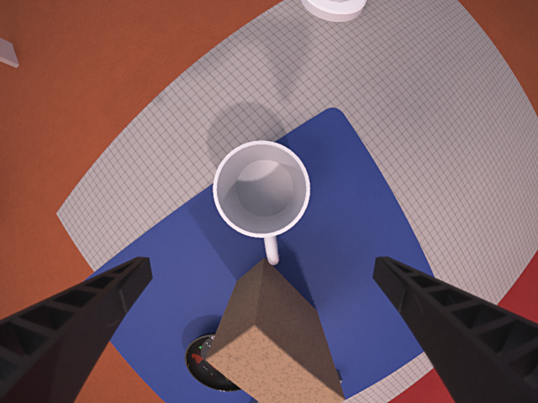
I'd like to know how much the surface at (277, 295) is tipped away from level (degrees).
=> approximately 90°
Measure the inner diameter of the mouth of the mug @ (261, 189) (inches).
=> approximately 3.0 inches
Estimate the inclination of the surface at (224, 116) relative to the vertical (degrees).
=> approximately 90°
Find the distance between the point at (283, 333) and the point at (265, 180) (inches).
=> approximately 6.7 inches
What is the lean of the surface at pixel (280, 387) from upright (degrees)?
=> approximately 90°
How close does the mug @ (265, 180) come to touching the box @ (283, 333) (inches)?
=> approximately 0.4 inches
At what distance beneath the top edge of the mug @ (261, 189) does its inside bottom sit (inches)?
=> approximately 3.0 inches
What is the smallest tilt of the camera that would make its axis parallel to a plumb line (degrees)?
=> approximately 4°
